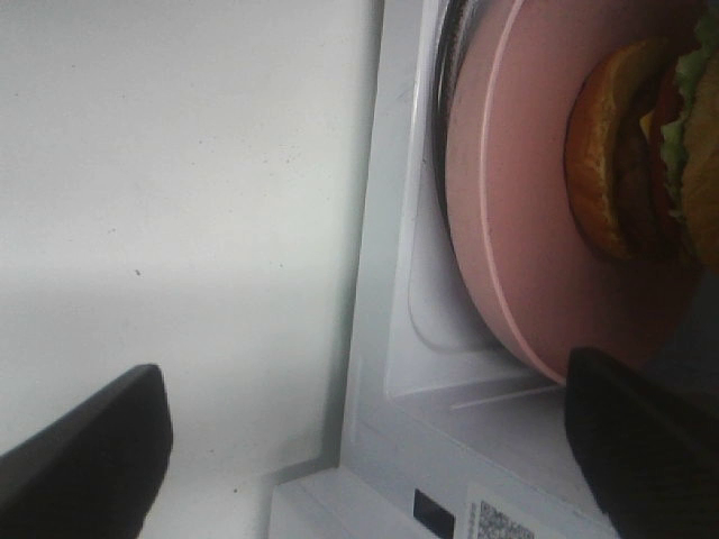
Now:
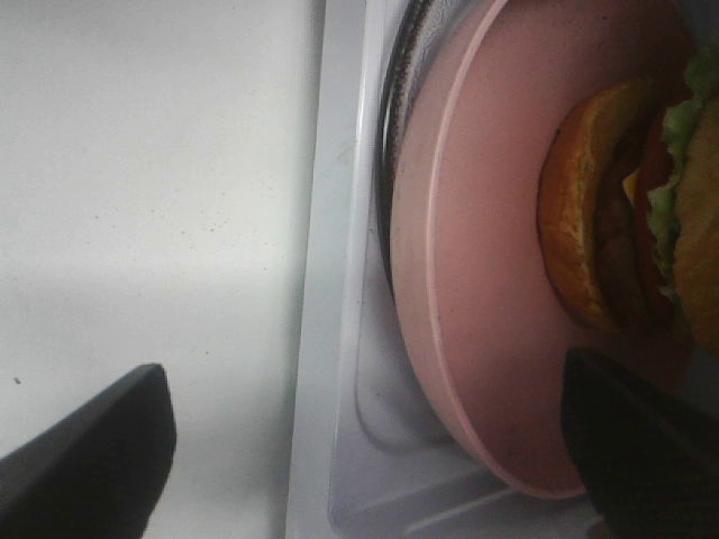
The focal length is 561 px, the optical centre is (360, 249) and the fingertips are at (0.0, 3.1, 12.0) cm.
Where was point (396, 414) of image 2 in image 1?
[442, 322]
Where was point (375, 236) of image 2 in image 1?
[428, 165]
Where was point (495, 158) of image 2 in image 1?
[530, 104]
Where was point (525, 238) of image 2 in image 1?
[554, 178]
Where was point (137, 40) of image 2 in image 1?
out of view
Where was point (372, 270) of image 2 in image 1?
[425, 195]
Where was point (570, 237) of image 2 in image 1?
[593, 171]
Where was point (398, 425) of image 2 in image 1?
[444, 330]
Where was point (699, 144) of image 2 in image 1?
[705, 86]
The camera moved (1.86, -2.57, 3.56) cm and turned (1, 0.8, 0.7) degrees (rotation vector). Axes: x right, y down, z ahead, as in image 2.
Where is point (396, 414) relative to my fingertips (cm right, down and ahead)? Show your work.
Same point in image 1: (442, 322)
Lens distortion: small
Corrected for the turn = (442, 322) rotated by (-1, -0.8, -0.7) degrees = (435, 331)
Parallax in y = 331 - 414 = -83 px
Pixels from centre = 331 - 249 = 82 px
Depth = (focal length × move down - pixels from centre × move ahead) / parallax = (561 × (-2.57) - 82 × 3.56) / (-83) = (-1441.77 - 291.92) / (-83) = -1733.69 / (-83) = 20.9 cm
Right of the camera = (x - centre x) × depth / focal length = (396 - 360) × 20.9 / 561 = 1.3 cm
Down from the camera = (y - centre y) × depth / focal length = (414 - 249) × 20.9 / 561 = 6.1 cm
From the fingertips = (right, down, depth) - fingertips = (1.3, 6.1, 20.9) - (0.0, 3.1, 12.0) = (1.3, 3.0, 8.9) cm
Between the fingers? no
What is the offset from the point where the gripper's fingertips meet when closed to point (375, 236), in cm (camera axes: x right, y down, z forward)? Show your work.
Same point in image 1: (428, 165)
Lens distortion: small
Corrected for the turn = (428, 165) rotated by (-1, -0.8, -0.7) degrees = (419, 174)
Parallax in y = 174 - 236 = -62 px
Pixels from centre = 174 - 249 = -75 px
Depth = (focal length × move down - pixels from centre × move ahead) / parallax = (561 × (-2.57) - (-75) × 3.56) / (-62) = (-1441.77 - (-267)) / (-62) = -1174.77 / (-62) = 18.9 cm
Right of the camera = (x - centre x) × depth / focal length = (375 - 360) × 18.9 / 561 = 0.5 cm
Down from the camera = (y - centre y) × depth / focal length = (236 - 249) × 18.9 / 561 = -0.4 cm
From the fingertips = (right, down, depth) - fingertips = (0.5, -0.4, 18.9) - (0.0, 3.1, 12.0) = (0.5, -3.5, 6.9) cm
Between the fingers? no
